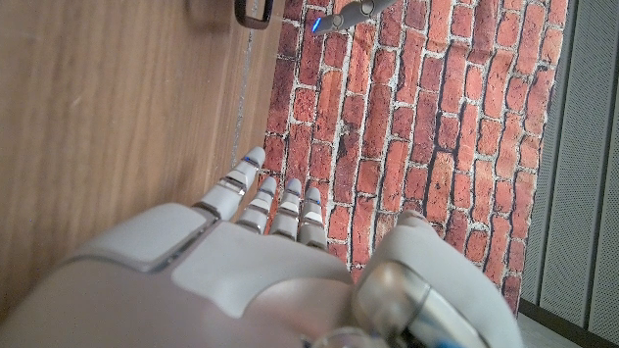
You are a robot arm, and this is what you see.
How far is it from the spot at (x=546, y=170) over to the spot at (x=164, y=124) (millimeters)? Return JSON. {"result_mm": 1877}
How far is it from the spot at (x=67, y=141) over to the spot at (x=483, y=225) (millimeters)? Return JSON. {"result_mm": 829}
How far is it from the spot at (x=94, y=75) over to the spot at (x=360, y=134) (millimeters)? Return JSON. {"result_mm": 575}
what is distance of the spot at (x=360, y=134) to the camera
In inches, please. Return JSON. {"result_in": 24.4}
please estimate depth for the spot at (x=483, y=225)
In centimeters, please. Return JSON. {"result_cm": 63.2}
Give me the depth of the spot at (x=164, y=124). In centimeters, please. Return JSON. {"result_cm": 15.4}
